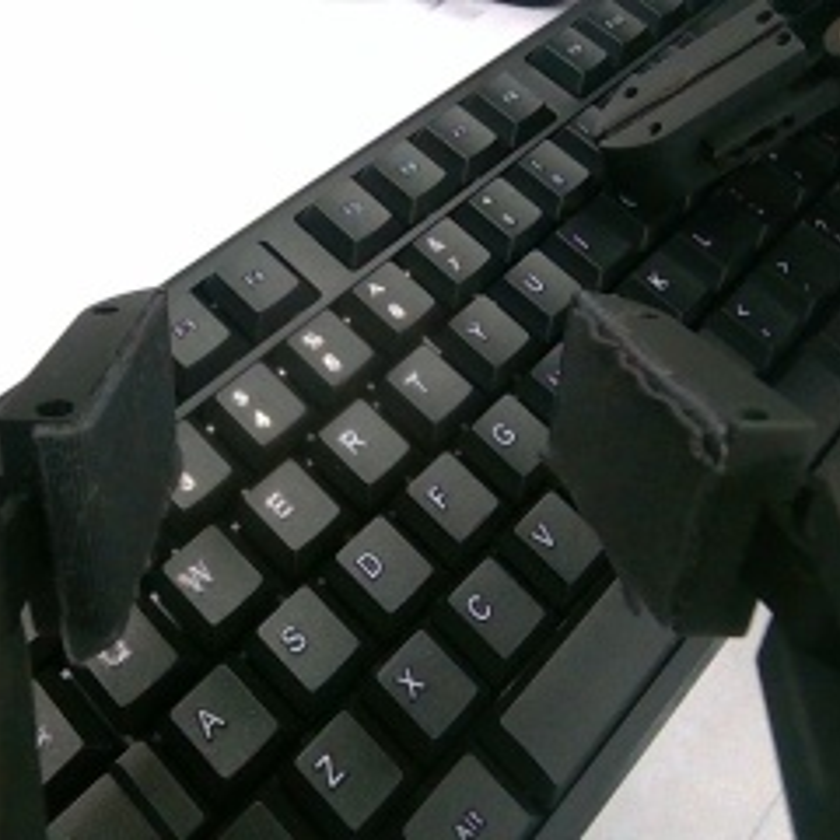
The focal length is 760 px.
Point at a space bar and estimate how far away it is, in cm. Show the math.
Pixel: (565, 712)
Edge pixels: (543, 666), (615, 726)
Size in the image = √((615 - 543)² + (726 - 666)²) = 94 px
True size ≈ 1.6 cm
Distance from the camera = focal length · true size / size in the image = 760 · 1.6 / 94 = 12.9 cm
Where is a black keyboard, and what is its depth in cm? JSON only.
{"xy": [390, 673], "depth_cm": 12.8}
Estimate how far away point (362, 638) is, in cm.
13.1
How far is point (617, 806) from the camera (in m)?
0.139
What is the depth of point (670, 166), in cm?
16.6
